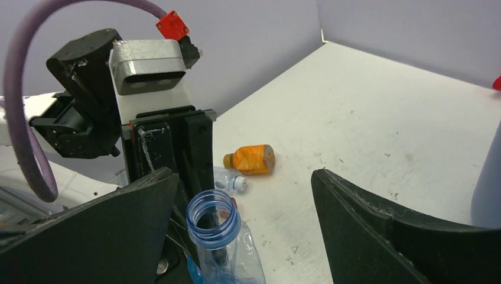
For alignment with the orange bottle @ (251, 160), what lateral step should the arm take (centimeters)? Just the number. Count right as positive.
+1.0

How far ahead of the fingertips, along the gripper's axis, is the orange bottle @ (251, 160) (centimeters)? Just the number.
25.6

